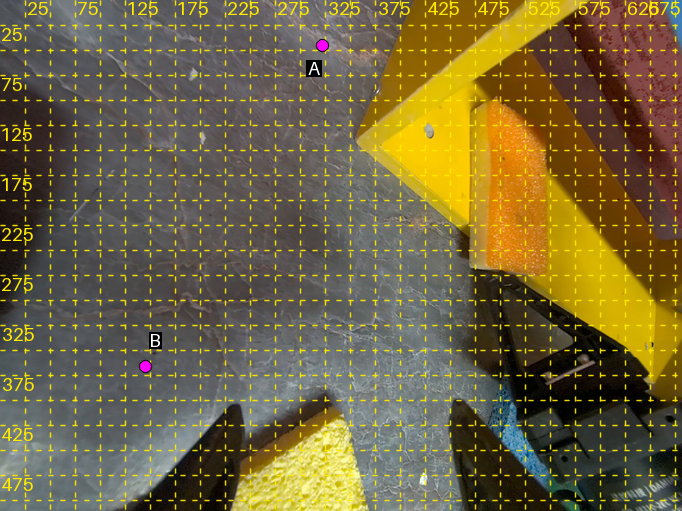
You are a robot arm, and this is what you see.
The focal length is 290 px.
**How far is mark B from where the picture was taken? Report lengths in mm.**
124 mm

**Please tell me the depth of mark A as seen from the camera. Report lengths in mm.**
178 mm

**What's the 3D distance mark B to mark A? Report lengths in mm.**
188 mm

